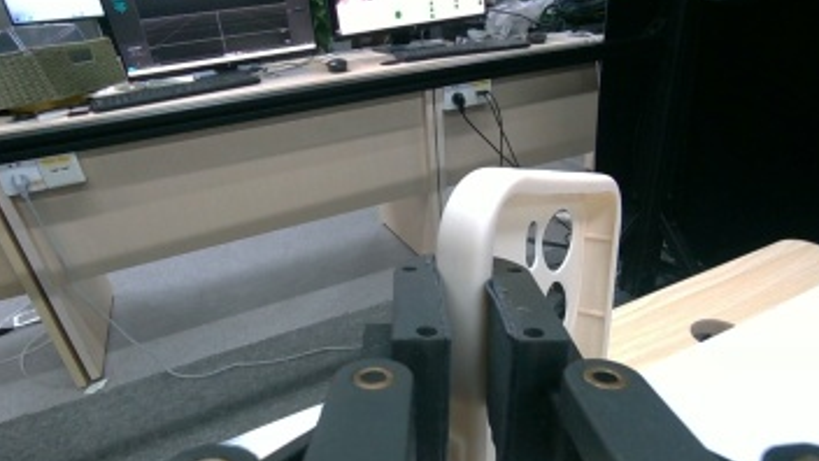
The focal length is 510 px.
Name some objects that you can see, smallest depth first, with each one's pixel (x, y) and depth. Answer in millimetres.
- black keyboard: [224, 80], 1537 mm
- white power socket: [473, 91], 1623 mm
- black keyboard: [487, 45], 1635 mm

